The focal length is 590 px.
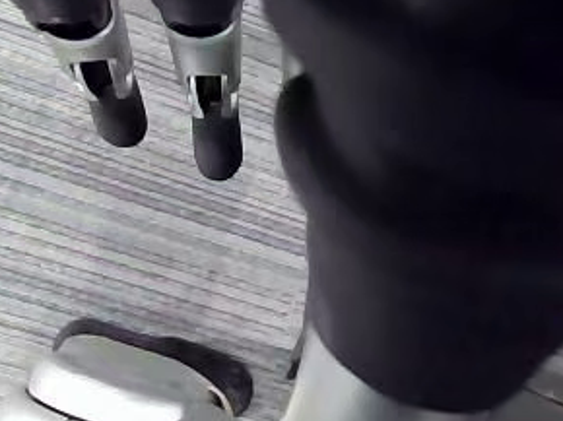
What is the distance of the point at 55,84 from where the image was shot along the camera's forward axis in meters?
0.581

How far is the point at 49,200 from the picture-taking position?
575 mm

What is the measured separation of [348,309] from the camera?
0.068 metres

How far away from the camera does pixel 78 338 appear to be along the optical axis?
1.837 feet

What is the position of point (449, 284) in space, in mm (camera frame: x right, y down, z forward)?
(17, 8, 60)

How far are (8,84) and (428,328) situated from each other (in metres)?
0.599

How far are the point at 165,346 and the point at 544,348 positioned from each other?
535mm

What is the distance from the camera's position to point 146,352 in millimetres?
561

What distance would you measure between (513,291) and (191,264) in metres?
0.535

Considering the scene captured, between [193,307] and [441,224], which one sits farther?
[193,307]

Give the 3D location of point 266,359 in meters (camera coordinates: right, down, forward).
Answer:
(-0.015, 0.153, 0.581)

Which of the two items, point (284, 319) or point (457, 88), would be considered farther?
point (284, 319)

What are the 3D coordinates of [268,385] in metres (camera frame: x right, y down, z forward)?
(-0.013, 0.178, 0.580)

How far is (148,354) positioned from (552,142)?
54.5cm

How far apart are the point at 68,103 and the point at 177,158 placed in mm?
116

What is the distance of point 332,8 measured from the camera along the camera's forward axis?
5.7 centimetres

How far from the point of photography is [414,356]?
0.218 ft

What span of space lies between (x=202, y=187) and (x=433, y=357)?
53.0cm

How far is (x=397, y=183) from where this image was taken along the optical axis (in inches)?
2.27

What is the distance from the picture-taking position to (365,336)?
0.229 ft

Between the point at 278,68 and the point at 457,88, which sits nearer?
the point at 457,88
